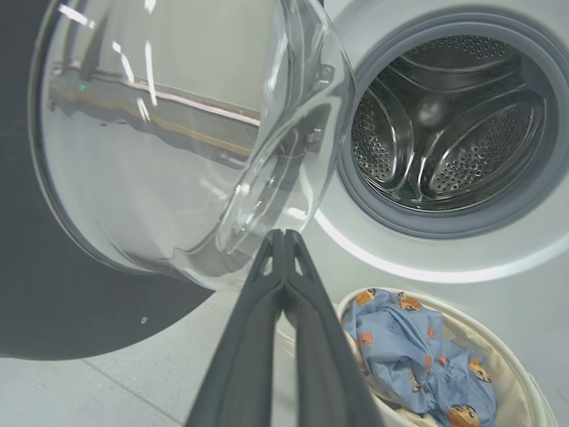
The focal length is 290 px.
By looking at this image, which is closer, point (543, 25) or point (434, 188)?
point (543, 25)

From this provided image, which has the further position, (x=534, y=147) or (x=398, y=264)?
(x=398, y=264)

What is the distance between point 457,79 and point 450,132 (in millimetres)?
133

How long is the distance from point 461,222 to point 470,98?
390 millimetres

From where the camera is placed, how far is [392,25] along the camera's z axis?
397mm

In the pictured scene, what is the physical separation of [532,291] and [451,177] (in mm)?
398

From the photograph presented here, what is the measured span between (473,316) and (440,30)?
487mm

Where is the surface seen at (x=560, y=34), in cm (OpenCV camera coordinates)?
(34.1, -22.1, 32.9)

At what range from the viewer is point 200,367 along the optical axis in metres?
0.59

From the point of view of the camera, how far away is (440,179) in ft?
2.64

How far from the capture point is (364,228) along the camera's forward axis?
561mm

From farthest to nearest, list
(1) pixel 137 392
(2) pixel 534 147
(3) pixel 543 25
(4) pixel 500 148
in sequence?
(4) pixel 500 148
(1) pixel 137 392
(2) pixel 534 147
(3) pixel 543 25

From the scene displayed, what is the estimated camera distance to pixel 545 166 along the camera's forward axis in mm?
400

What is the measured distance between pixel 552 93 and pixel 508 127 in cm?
37.4

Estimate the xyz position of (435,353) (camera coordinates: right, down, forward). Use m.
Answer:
(0.246, 0.229, 0.472)

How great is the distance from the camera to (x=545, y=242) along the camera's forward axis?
17.40 inches

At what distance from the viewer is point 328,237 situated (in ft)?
1.90

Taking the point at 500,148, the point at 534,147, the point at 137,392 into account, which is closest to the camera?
the point at 534,147

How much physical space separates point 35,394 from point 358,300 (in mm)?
570

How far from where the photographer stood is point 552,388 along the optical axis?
26.78 inches

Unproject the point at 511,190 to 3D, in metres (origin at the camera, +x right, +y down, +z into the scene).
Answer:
(0.358, -0.036, 0.446)

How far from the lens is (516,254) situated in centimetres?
46.9

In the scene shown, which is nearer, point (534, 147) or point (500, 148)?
point (534, 147)
